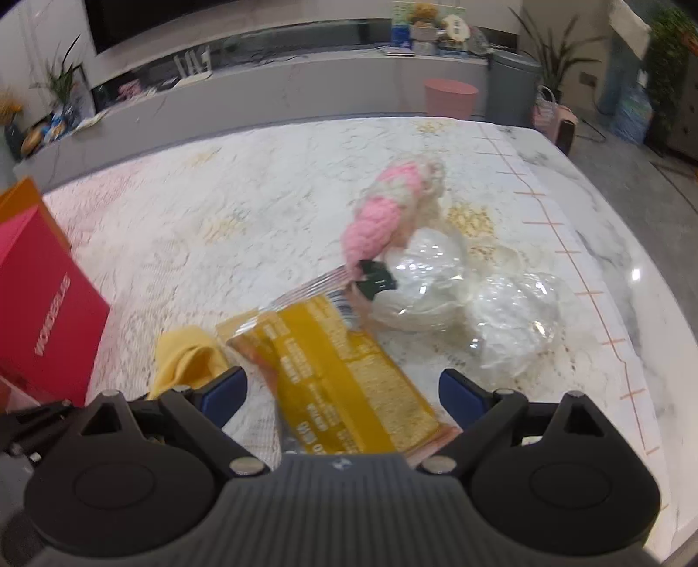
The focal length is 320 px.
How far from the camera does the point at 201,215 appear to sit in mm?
294

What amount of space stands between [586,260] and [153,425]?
12.16 inches

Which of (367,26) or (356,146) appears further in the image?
(367,26)

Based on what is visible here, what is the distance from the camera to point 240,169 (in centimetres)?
34.2

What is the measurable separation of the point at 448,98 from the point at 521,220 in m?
1.03

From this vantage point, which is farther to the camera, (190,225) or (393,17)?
(393,17)

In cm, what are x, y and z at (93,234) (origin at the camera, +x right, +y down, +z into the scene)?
(-30.4, -7.2, 30.1)

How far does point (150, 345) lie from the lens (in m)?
0.20

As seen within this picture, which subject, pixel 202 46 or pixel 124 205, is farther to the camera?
pixel 202 46

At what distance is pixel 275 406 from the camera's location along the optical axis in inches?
6.75

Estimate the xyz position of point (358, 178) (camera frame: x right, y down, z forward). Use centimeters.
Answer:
(1.2, -11.3, 30.7)

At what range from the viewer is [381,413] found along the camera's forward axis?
14.0 cm

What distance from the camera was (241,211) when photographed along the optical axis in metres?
0.29

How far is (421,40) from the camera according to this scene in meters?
1.18

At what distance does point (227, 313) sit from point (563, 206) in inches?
12.90

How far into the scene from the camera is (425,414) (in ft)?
0.48

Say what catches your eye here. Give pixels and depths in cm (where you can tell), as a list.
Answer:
- yellow snack packet [349, 384]: 14.6 cm
- red box [43, 305]
- yellow cloth [188, 357]
- lace-covered counter [218, 209]
- pink knitted toy [384, 213]: 16.5 cm

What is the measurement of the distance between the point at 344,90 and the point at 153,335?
1.45m
